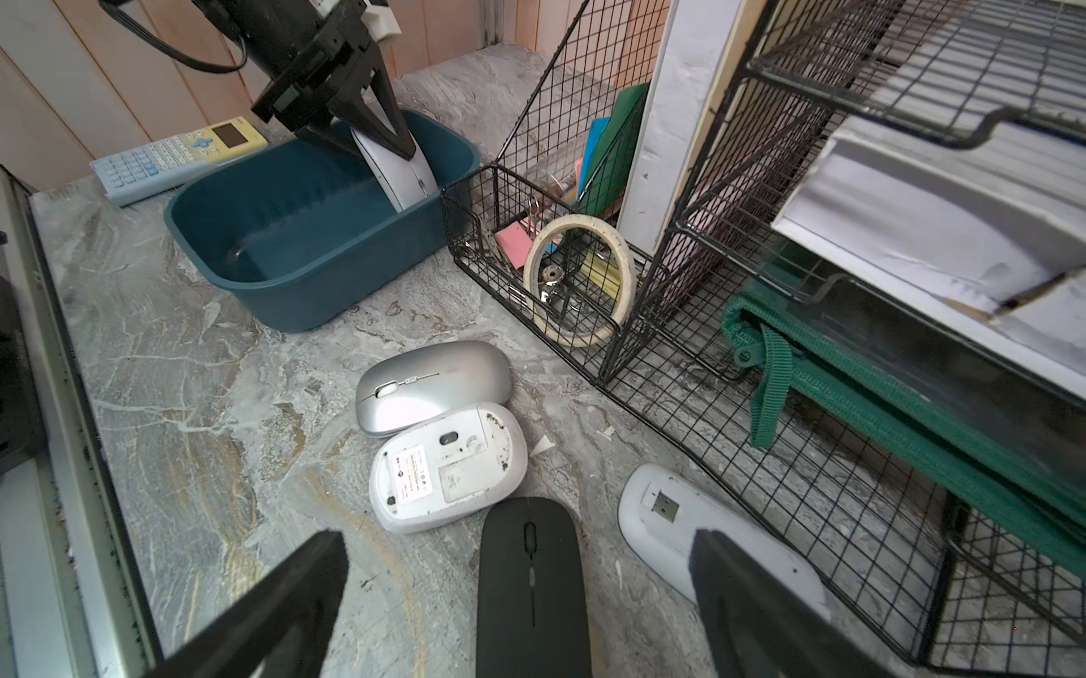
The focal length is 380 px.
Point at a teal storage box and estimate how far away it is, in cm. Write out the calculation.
Location: (288, 227)
Opposite edges: (264, 150), (360, 299)
Apparent size = √((360 − 264)² + (299 − 150)²) = 177 px
Real size ≈ 16.4 cm
Depth = focal length × real size / apparent size = 380 × 16.4 / 177 = 35.2 cm
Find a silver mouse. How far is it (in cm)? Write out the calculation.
Location: (443, 377)
Opposite edges: (356, 405), (507, 362)
Apparent size = √((507 − 356)² + (405 − 362)²) = 157 px
Real size ≈ 11.1 cm
Depth = focal length × real size / apparent size = 380 × 11.1 / 157 = 26.9 cm
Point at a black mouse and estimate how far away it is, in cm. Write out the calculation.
Location: (533, 615)
Opposite edges: (478, 587), (583, 586)
Apparent size = √((583 − 478)² + (587 − 586)²) = 105 px
Real size ≈ 5.7 cm
Depth = focal length × real size / apparent size = 380 × 5.7 / 105 = 20.6 cm
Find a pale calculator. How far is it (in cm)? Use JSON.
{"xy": [167, 163], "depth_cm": 42.5}
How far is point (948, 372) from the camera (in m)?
0.167
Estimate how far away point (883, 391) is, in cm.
16.5
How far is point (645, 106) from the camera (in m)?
0.280
